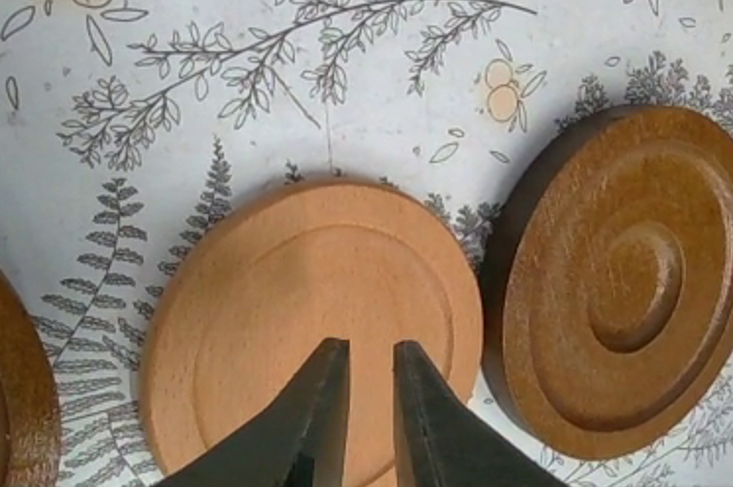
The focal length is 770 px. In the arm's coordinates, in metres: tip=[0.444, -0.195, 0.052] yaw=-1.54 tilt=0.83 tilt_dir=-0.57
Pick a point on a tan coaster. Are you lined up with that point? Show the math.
Tan coaster: pixel (331, 258)
Going straight down, the gripper lands at: (292, 311)
Gap right in the image ≈ 0.009 m
Gap up in the image ≈ 0.012 m
Image right, in the arm's axes = (cos(yaw), sin(yaw)) = (cos(-1.54), sin(-1.54)) = (0.031, -1.000)
Image up, in the arm's axes = (-sin(yaw), cos(yaw)) = (1.000, 0.031)
Move = gap right · image right + gap up · image up = 0.009 · (0.031, -1.000) + 0.012 · (1.000, 0.031) = (0.012, -0.009) m
Goal = tip + move = (0.444, -0.195) + (0.012, -0.009) = (0.456, -0.204) m
Distance to move = √(0.012² + (-0.009)²) = 0.015 m
Lined up (within 0.02 m)? 0.015 < 0.02, so yes
